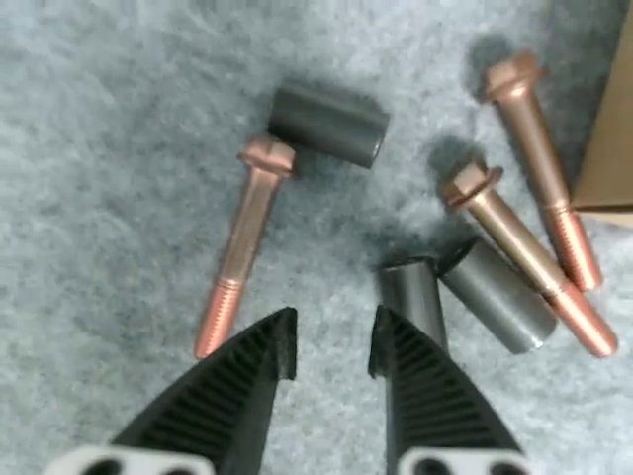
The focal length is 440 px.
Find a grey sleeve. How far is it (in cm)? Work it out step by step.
Pixel: (499, 298)
Endpoints: (459, 256), (543, 341)
Size in pixels = √((543 - 459)² + (341 - 256)²) = 120 px
Real size ≈ 3.4 cm
Depth = focal length · real size / size in pixels = 440 · 3.4 / 120 = 12.5 cm
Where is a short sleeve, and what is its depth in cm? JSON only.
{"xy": [414, 298], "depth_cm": 13.2}
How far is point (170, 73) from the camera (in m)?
0.147
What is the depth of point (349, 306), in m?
0.146
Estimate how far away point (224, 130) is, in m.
0.146
